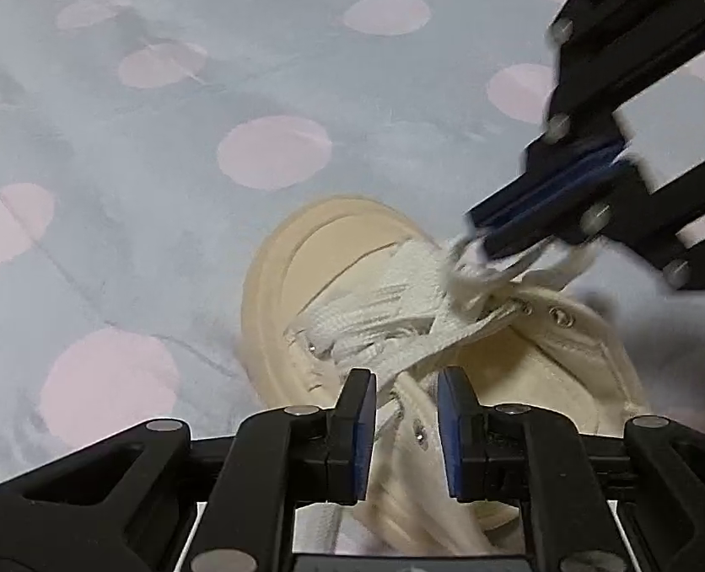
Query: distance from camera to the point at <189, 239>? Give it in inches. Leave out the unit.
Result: 13.7
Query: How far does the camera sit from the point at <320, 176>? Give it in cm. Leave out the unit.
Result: 37.4
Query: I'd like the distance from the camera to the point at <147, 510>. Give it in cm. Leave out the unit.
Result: 7.6
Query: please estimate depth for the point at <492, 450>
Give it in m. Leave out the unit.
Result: 0.102
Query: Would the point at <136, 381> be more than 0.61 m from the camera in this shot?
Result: no
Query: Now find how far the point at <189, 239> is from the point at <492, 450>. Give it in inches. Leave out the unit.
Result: 10.9
